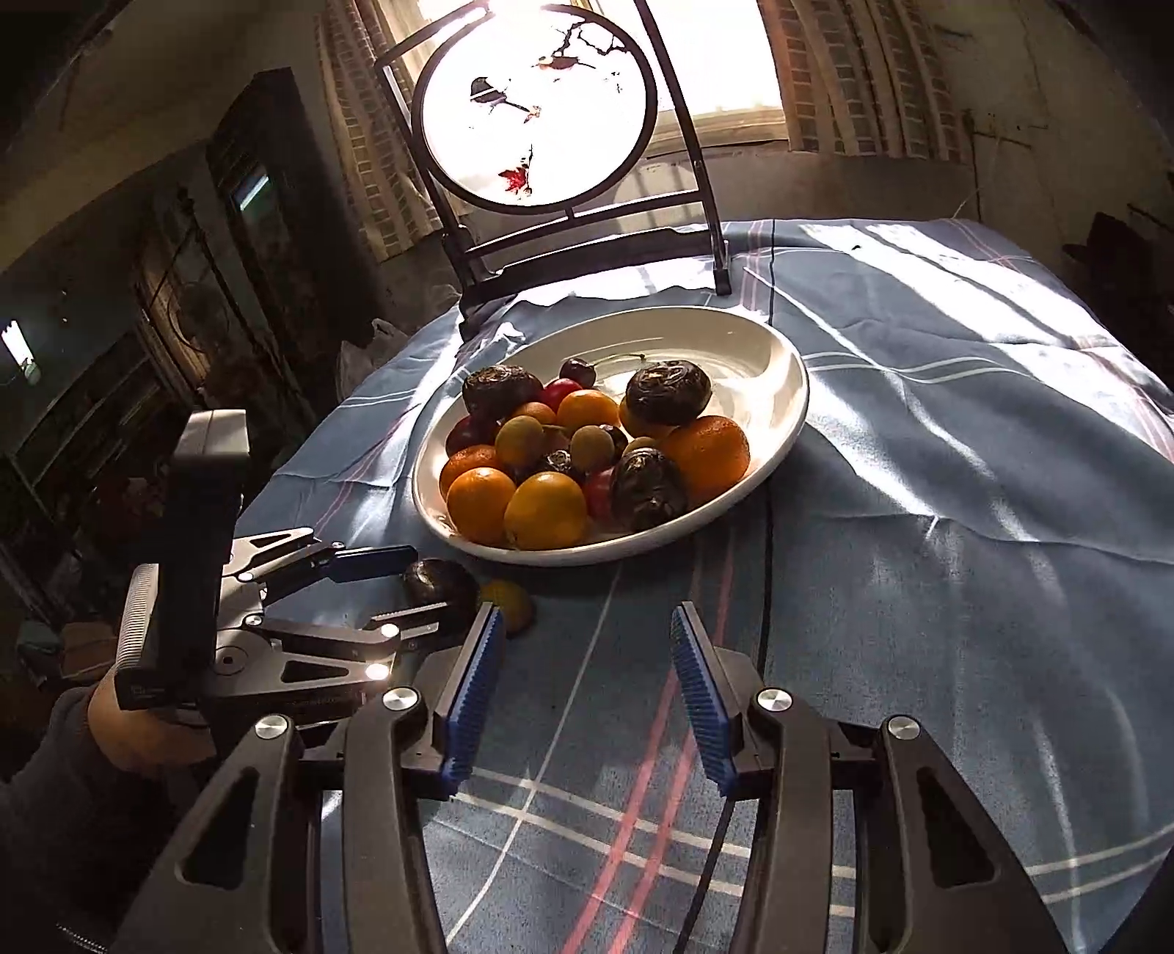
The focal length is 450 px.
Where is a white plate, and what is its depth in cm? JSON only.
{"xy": [756, 369], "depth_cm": 28.1}
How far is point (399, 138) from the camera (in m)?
0.912
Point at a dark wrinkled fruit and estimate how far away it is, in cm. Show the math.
Position in the image: (666, 392)
Edges: (626, 392), (711, 392)
Apparent size = 711 − 626 = 85 px
True size ≈ 4.2 cm
Depth = focal length × true size ÷ apparent size = 450 × 4.2 ÷ 85 = 22.2 cm
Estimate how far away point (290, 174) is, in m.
1.047
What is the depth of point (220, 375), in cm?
198.3
